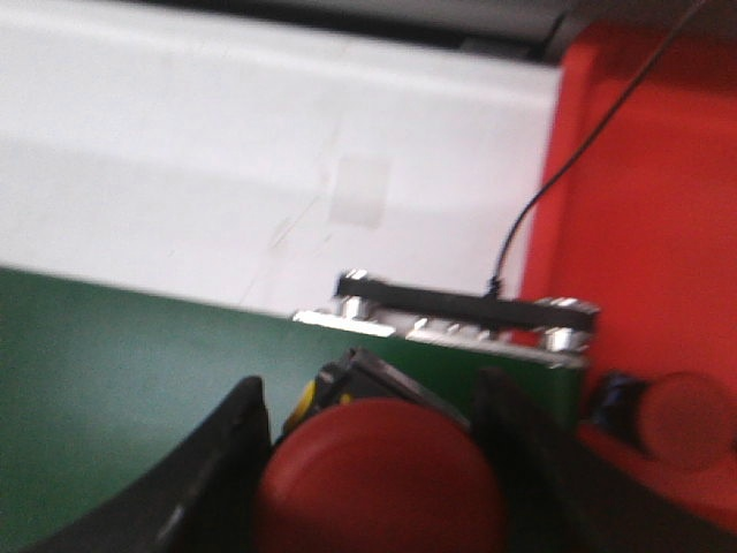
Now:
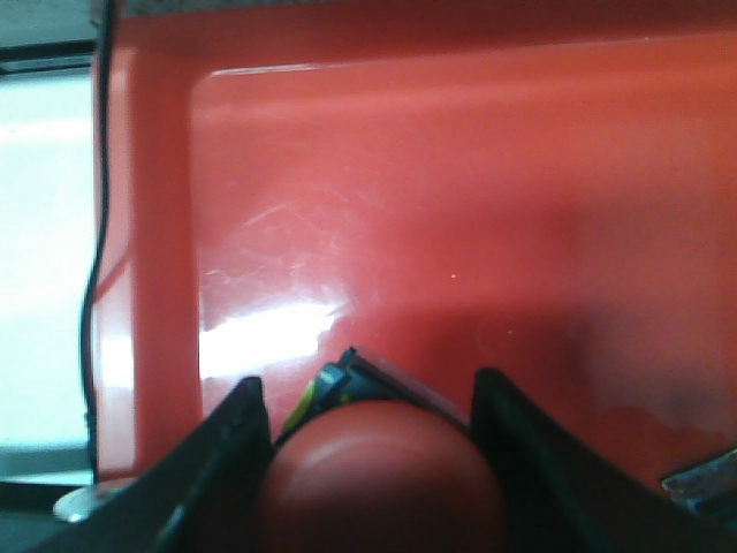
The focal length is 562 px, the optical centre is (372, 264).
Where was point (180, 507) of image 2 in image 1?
on the gripper
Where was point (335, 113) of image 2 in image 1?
[676, 130]
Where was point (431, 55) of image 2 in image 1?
out of view
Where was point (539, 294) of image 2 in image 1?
out of view
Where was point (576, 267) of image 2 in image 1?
out of view
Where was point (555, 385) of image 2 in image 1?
out of view
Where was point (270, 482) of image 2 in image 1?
on the gripper
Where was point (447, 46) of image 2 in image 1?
out of view
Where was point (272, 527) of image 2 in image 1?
on the gripper
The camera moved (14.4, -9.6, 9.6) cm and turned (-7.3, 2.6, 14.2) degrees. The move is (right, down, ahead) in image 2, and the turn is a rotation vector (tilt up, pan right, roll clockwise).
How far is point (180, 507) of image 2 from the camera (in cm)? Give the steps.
Same point in image 1: it moves with the camera, so can't triangulate
Depth ≈ 7.1 cm
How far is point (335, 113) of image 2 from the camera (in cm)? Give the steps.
Same point in image 1: (676, 130)
Lens distortion: small
Without the rotation = (676, 130) rotated by (7.3, -2.6, -14.2) degrees = (606, -14)
Shift in x = 606 − 335 = 271 px
Pixels from centre = 606 − 372 = 234 px
Depth = (focal length × move right − pixels from centre × move ahead) / shift = (562 × 14.4 − 234 × 9.6) / 271 = (8092.8 − 2246.4) / 271 = 5846.4 / 271 = 21.6 cm
